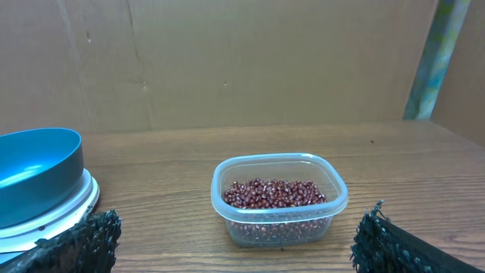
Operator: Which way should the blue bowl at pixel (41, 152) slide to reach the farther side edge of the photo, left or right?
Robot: right
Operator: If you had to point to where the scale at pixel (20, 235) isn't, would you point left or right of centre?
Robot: right
